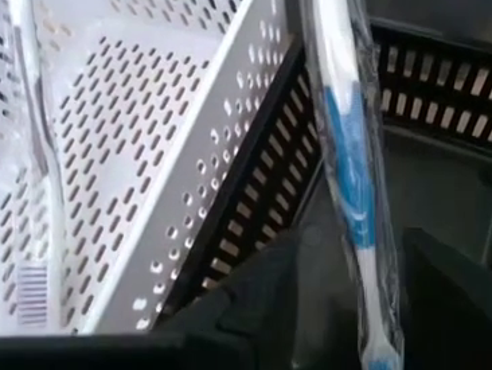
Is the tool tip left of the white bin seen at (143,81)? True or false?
False
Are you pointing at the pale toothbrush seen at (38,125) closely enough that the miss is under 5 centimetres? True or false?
False
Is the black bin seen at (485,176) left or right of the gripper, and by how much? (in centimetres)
6.7 centimetres to the right
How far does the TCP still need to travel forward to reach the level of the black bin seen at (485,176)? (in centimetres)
7.9 centimetres
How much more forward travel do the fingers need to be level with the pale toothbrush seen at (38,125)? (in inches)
2.9 inches
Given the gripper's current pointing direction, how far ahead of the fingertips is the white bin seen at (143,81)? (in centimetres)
13.2 centimetres
